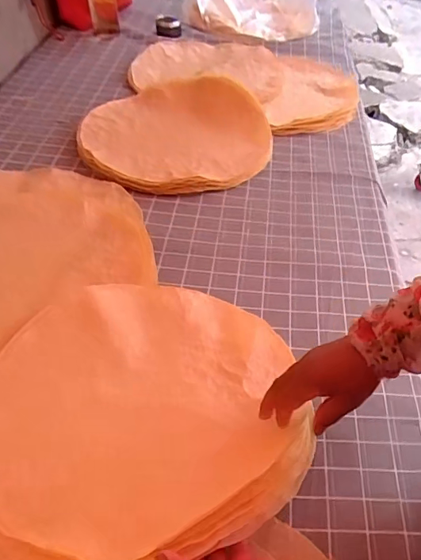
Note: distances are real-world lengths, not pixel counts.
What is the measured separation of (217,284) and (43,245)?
260mm

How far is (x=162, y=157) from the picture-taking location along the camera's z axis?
2.996 feet

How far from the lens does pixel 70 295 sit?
0.62 meters

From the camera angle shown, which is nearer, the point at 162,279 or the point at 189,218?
the point at 162,279

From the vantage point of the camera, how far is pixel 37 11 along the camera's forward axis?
137.4cm

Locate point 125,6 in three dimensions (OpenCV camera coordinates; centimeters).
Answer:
(-22.0, -74.6, 151.6)

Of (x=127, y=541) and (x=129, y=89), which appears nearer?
(x=127, y=541)

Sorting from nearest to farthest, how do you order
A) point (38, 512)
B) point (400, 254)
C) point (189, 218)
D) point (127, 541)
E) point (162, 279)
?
1. point (127, 541)
2. point (38, 512)
3. point (162, 279)
4. point (189, 218)
5. point (400, 254)

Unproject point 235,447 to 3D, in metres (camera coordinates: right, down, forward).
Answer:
(0.027, 0.177, 0.467)

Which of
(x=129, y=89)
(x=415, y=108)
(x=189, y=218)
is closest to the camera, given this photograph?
(x=189, y=218)

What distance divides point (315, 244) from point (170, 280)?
0.796 ft

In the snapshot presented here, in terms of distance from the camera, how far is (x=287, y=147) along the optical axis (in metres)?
0.99

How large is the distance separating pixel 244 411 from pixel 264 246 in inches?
12.62

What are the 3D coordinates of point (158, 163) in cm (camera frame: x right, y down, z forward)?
(-8.4, -19.8, 89.8)

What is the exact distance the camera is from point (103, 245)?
72.1cm

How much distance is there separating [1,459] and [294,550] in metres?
0.31

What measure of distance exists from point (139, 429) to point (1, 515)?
0.15 m

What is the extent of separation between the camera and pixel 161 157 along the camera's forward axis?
2.995 feet

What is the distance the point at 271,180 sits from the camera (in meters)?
0.90

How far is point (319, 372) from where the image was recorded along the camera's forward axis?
0.42 metres

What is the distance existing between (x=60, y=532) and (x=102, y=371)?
192 millimetres

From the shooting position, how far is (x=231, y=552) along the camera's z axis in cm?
38.5
